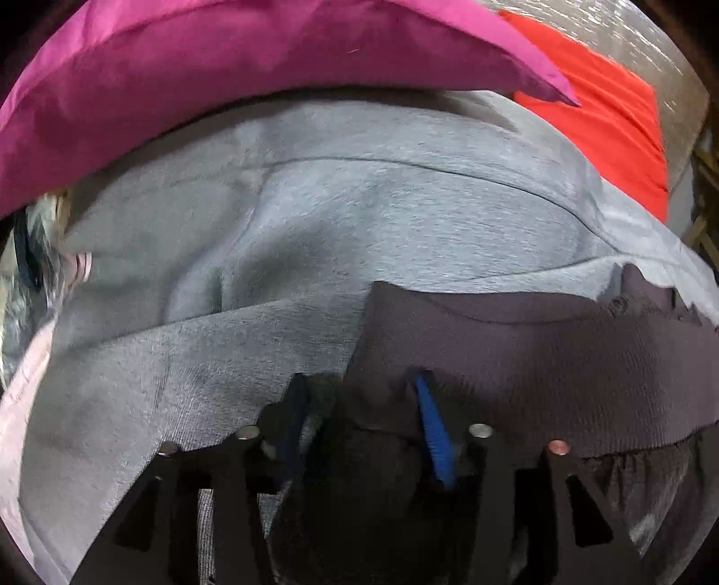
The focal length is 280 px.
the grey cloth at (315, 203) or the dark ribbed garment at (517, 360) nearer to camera dark ribbed garment
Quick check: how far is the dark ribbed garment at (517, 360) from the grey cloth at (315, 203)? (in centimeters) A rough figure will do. 11
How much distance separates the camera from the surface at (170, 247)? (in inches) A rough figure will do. 5
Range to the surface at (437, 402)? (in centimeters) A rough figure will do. 8
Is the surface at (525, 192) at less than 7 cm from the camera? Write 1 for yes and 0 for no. 0
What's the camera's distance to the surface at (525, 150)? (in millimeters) 125
